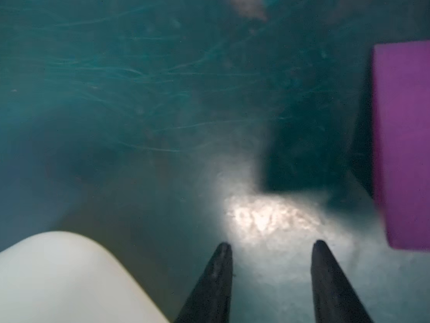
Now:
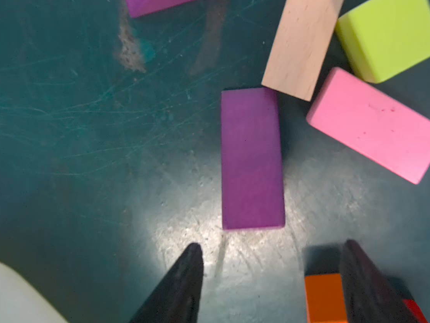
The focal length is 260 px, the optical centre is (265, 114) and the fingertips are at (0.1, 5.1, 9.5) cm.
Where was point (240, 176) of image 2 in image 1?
[413, 170]
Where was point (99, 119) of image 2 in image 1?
[205, 83]
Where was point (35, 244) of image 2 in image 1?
[130, 227]
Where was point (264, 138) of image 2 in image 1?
out of view
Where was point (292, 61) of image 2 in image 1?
out of view
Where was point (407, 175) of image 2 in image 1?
out of view
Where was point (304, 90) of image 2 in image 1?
out of view
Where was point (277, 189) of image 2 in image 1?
out of view
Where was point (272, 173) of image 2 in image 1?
out of view
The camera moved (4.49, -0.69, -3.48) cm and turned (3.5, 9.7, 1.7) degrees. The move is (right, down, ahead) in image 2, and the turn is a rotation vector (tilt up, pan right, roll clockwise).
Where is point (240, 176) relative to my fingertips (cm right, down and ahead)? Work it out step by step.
Same point in image 1: (413, 170)
Lens distortion: small
Corrected for the turn = (413, 170) rotated by (-3.5, -9.7, -1.7) degrees = (363, 178)
Parallax in x = 363 − 240 = 123 px
Pixels from centre = 363 − 265 = 98 px
Depth = (focal length × move right − pixels from centre × move ahead) ÷ parallax = (260 × 4.49 − 98 × (-3.48)) ÷ 123 = (1167.4 − (-341.04)) ÷ 123 = 1508.44 ÷ 123 = 12.3 cm
Right of the camera = (x − centre x) × depth ÷ focal length = (240 − 265) × 12.3 ÷ 260 = -1.2 cm
Down from the camera = (y − centre y) × depth ÷ focal length = (176 − 114) × 12.3 ÷ 260 = 2.9 cm
From the fingertips = (right, down, depth) − fingertips = (-1.2, 2.9, 12.3) − (0.1, 5.1, 9.5) = (-1.3, -2.2, 2.8) cm
If I closed now, would that point be between the fingertips? no
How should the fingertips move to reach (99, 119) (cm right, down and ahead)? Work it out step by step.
Same point in image 1: (205, 83)
Lens distortion: small
Corrected for the turn = (205, 83) rotated by (-3.5, -9.7, -1.7) degrees = (156, 100)
Parallax in x = 156 − 99 = 57 px
Pixels from centre = 156 − 265 = -109 px
Depth = (focal length × move right − pixels from centre × move ahead) ÷ parallax = (260 × 4.49 − (-109) × (-3.48)) ÷ 57 = (1167.4 − 379.32) ÷ 57 = 788.08 ÷ 57 = 13.8 cm
Right of the camera = (x − centre x) × depth ÷ focal length = (99 − 265) × 13.8 ÷ 260 = -8.8 cm
Down from the camera = (y − centre y) × depth ÷ focal length = (119 − 114) × 13.8 ÷ 260 = 0.3 cm
From the fingertips = (right, down, depth) − fingertips = (-8.8, 0.3, 13.8) − (0.1, 5.1, 9.5) = (-8.9, -4.8, 4.3) cm
If I closed now, would that point be between the fingertips? no
